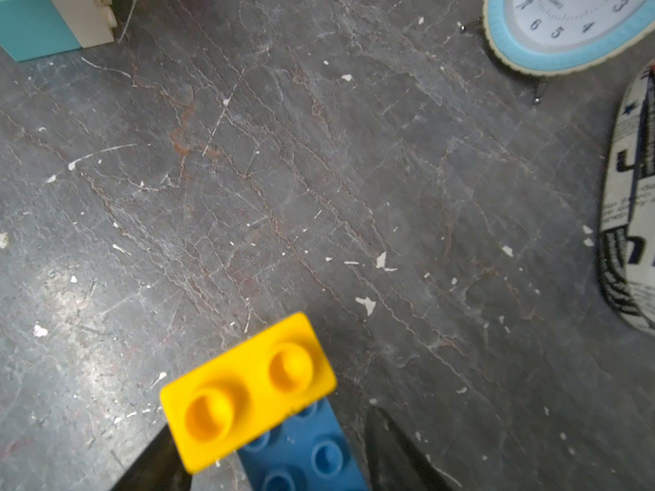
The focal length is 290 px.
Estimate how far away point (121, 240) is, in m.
0.153
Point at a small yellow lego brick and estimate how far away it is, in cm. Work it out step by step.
Position in the image: (236, 397)
Opposite edges: (172, 434), (322, 349)
Apparent size = √((322 - 172)² + (434 - 349)²) = 172 px
Actual size ≈ 3.1 cm
Distance = focal length · actual size / apparent size = 290 · 3.1 / 172 = 5.2 cm
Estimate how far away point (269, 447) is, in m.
0.084
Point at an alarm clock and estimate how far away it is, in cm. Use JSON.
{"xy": [549, 38], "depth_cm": 15.2}
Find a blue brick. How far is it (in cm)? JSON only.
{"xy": [304, 475], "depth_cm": 8.3}
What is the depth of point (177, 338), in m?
0.146
